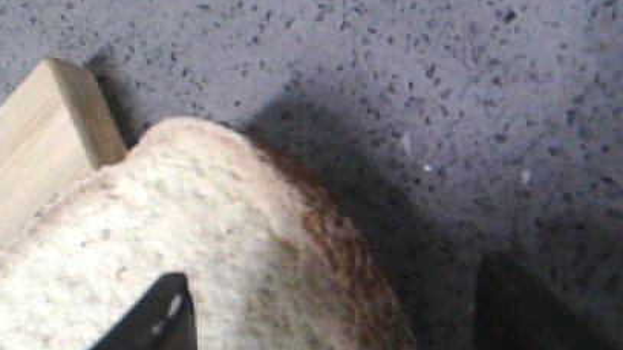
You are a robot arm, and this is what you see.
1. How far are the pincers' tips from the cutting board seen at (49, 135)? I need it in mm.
around 126 mm
